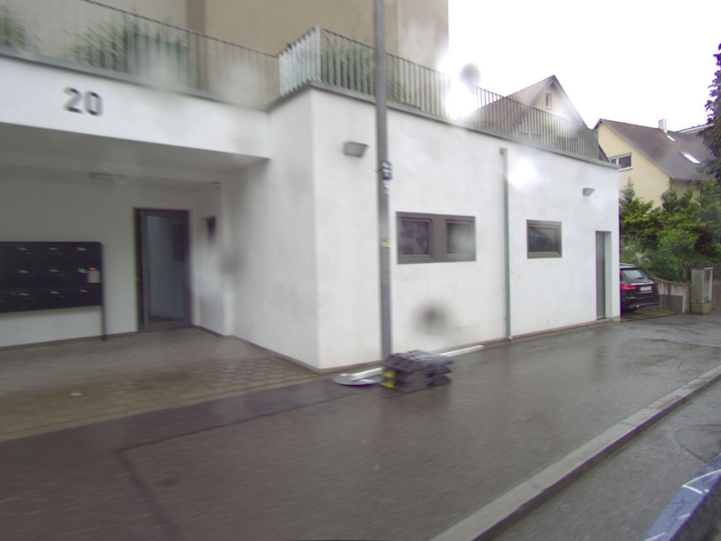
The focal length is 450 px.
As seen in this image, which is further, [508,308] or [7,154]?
[508,308]

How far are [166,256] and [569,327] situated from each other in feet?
29.5

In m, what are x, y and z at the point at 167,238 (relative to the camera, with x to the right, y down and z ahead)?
(-4.34, -0.70, 9.82)

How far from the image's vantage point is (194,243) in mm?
8161

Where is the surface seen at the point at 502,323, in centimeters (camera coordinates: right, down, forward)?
(254, 91, 817)

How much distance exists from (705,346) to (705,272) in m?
6.42

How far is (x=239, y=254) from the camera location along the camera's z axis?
23.2ft

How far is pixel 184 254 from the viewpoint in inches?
325

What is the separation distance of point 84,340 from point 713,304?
52.3 feet

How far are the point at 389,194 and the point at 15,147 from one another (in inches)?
185

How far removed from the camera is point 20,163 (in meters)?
5.49

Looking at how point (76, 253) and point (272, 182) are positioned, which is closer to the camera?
point (272, 182)

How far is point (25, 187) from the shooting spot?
6486 mm

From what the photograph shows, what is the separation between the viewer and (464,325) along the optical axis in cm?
743

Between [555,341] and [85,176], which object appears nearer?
[85,176]

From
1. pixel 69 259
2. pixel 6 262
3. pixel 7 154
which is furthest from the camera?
pixel 69 259

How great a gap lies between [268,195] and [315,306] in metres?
1.83

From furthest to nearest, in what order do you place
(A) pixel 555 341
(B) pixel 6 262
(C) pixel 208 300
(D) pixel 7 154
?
(A) pixel 555 341 > (C) pixel 208 300 > (B) pixel 6 262 > (D) pixel 7 154

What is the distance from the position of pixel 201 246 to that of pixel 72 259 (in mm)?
2056

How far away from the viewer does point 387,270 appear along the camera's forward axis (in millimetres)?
5363

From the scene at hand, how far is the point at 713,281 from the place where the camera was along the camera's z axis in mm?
13348

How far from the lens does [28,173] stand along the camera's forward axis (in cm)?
602

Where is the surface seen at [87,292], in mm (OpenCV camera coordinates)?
(-4306, 337, 6837)
